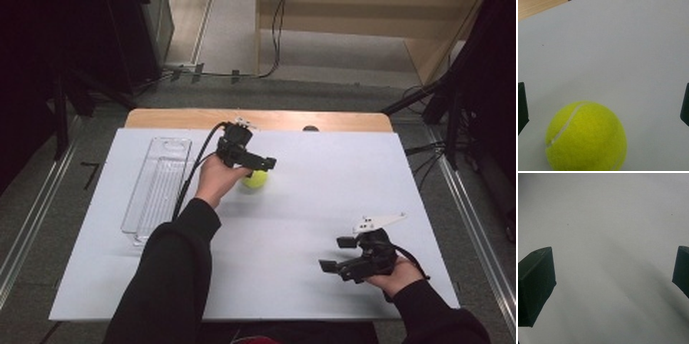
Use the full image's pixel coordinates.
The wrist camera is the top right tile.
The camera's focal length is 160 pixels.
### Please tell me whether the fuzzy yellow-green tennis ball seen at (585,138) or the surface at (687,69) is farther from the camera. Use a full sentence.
As for the fuzzy yellow-green tennis ball seen at (585,138) and the surface at (687,69), the farther away is the surface at (687,69).

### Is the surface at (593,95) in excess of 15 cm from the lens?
Yes

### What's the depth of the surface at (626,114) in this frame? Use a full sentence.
The distance from the camera to the surface at (626,114) is 19.1 cm.

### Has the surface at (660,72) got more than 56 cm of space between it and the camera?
No

